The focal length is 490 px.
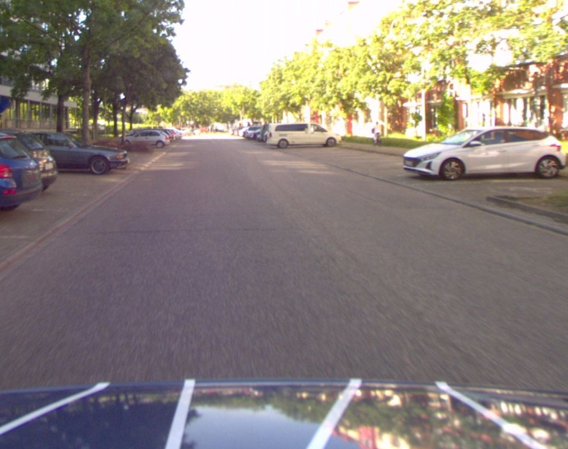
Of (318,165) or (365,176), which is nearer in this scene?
(365,176)

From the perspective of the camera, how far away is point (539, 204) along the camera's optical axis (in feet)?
34.7

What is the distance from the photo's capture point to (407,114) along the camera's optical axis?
4464cm

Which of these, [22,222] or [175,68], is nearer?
[22,222]

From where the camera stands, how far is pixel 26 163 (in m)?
7.73

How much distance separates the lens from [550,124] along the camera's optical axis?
27.9 metres

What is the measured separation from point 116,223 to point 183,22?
1061cm

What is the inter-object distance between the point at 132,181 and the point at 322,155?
13.9m

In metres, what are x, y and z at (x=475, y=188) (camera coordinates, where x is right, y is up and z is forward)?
(4.62, 1.03, 13.52)

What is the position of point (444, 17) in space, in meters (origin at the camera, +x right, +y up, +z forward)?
(7.61, 10.12, 24.40)

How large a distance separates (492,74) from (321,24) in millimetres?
50703

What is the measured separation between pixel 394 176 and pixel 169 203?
323 inches

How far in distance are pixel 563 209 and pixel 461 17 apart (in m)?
16.1

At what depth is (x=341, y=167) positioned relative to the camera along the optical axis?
65.0 feet

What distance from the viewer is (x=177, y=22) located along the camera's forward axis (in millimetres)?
16008

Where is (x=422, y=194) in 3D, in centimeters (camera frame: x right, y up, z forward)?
(313, 82, 1265)

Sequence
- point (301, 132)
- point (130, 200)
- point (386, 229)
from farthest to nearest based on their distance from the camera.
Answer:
point (301, 132)
point (130, 200)
point (386, 229)

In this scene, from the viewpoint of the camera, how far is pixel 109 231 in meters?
7.78

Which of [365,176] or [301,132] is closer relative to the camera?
[365,176]

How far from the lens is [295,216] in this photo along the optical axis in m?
9.02

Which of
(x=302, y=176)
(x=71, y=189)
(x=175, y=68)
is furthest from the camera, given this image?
(x=175, y=68)

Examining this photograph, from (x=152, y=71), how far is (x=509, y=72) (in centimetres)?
1973

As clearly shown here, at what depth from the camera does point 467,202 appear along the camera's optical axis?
11.4 metres
